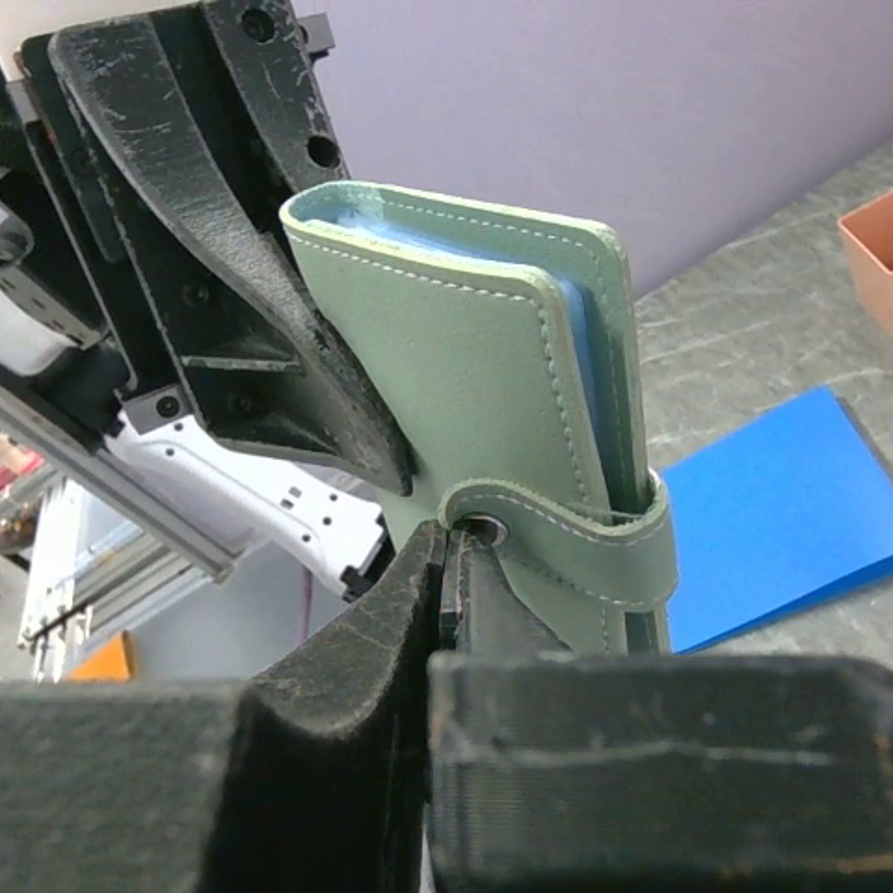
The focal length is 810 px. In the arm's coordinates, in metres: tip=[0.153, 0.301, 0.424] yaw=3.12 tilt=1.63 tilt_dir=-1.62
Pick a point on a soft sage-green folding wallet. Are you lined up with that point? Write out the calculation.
Soft sage-green folding wallet: at (453, 279)
Spot straight below the gripper: below the picture
Gap right in the picture ≈ 0.025 m
Gap up in the picture ≈ 0.009 m
Picture right, in the arm's axes = (cos(yaw), sin(yaw)) = (cos(3.12), sin(3.12)) = (-1.000, 0.022)
Picture up, in the arm's axes = (-sin(yaw), cos(yaw)) = (-0.022, -1.000)
Move = gap right · picture right + gap up · picture up = 0.025 · (-1.000, 0.022) + 0.009 · (-0.022, -1.000) = (-0.025, -0.008) m
New position = tip + move = (0.153, 0.301) + (-0.025, -0.008) = (0.128, 0.293) m
Distance to move = √((-0.025)² + (-0.008)²) = 0.026 m
Lined up (within 0.02 m)? 0.026 ≥ 0.02, so no
